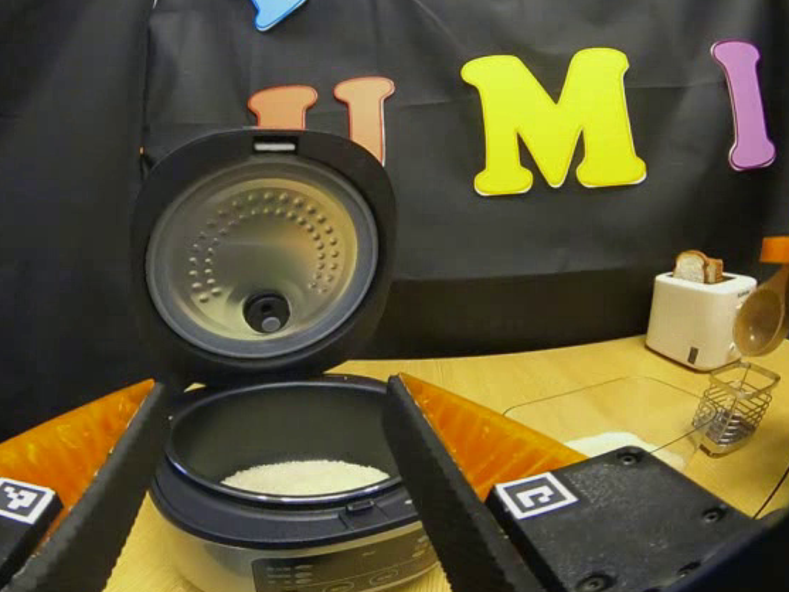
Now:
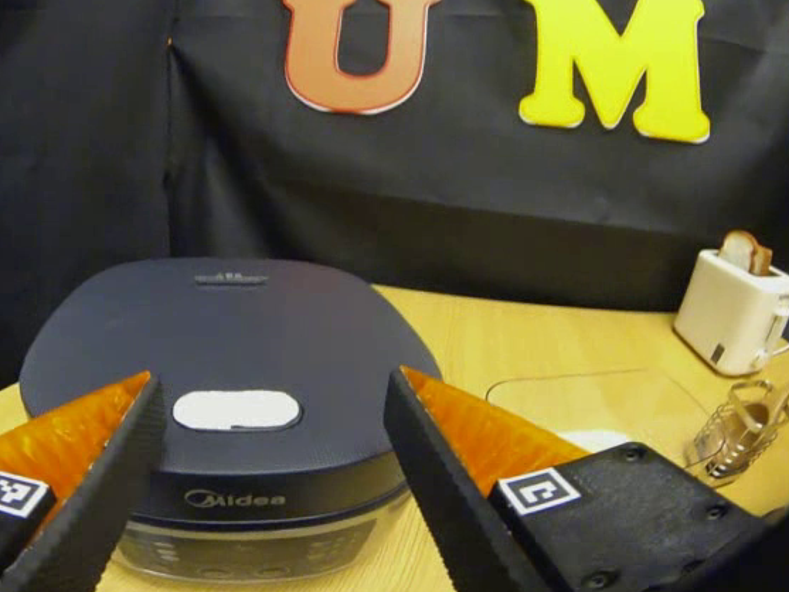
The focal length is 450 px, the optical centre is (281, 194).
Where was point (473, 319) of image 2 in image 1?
[461, 373]
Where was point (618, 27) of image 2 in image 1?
[553, 95]
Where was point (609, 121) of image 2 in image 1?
[555, 181]
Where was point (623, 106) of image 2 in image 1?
[566, 166]
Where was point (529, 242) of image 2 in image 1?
[500, 300]
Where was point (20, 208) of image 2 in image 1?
[11, 315]
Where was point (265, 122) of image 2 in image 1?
hidden
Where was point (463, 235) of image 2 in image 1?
[440, 304]
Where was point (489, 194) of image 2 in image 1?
[458, 264]
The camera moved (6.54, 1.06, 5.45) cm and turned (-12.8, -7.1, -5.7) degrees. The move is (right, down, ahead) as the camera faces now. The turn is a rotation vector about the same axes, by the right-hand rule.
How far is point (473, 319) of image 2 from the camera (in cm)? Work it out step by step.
In image 1: (461, 373)
Lens distortion: too large to triangulate
Depth by eye ≈ 62.8 cm
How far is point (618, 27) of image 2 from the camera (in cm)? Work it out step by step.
In image 1: (553, 95)
Lens distortion: too large to triangulate
Depth by eye ≈ 50.4 cm
